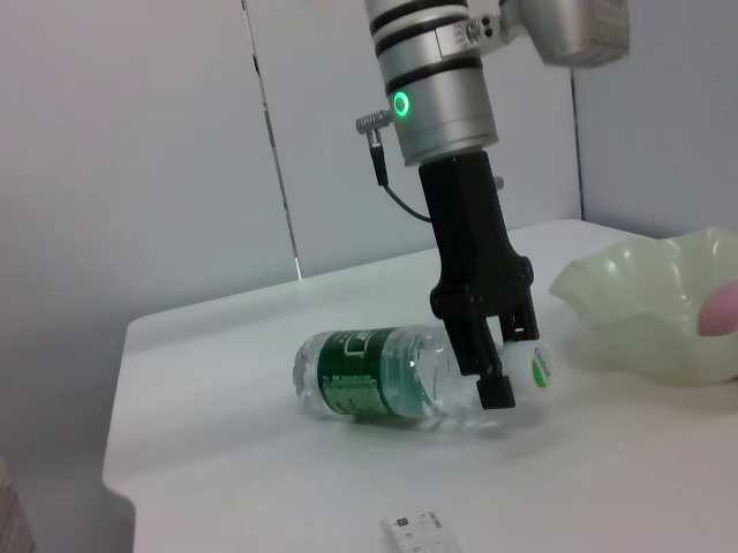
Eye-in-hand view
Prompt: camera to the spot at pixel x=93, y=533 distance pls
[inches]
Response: 36.0

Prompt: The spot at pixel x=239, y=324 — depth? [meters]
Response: 0.746

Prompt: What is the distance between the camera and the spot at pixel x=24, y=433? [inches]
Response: 33.8

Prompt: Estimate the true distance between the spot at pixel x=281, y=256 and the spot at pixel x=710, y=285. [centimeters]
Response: 50.6

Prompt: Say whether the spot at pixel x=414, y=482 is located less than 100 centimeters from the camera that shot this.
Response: yes

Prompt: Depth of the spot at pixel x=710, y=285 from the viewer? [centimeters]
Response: 57.1

